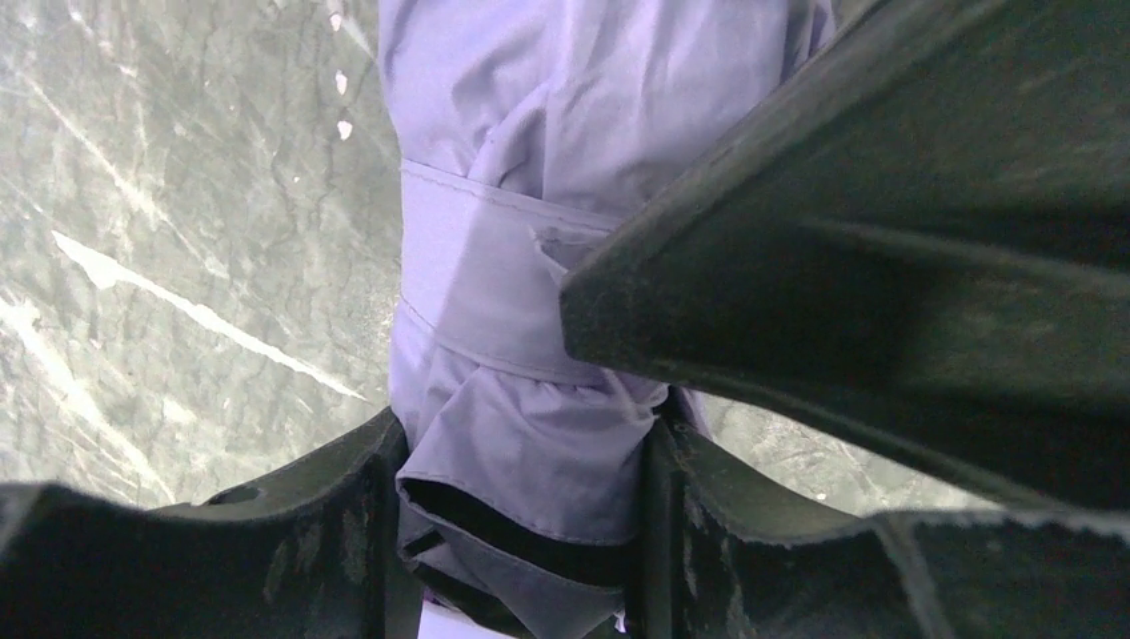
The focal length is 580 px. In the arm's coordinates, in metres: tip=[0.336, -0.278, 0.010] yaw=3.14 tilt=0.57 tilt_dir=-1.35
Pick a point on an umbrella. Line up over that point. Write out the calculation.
Umbrella: pixel (533, 266)
Going straight down, the gripper lands at: (539, 390)
Error right in the picture: about 0.008 m
Error up in the picture: about 0.044 m
Picture right, in the arm's axes = (cos(yaw), sin(yaw)) = (cos(3.14), sin(3.14)) = (-1.000, 0.002)
Picture up, in the arm's axes = (-sin(yaw), cos(yaw)) = (-0.002, -1.000)
Move = error right * picture right + error up * picture up = 0.008 * (-1.000, 0.002) + 0.044 * (-0.002, -1.000) = (-0.008, -0.044) m
Target = tip + move = (0.336, -0.278) + (-0.008, -0.044) = (0.328, -0.322) m
Distance to move = sqrt((-0.008)^2 + (-0.044)^2) = 0.045 m
Lined up to begin with (within 0.02 m)? 0.045 >= 0.02, so no
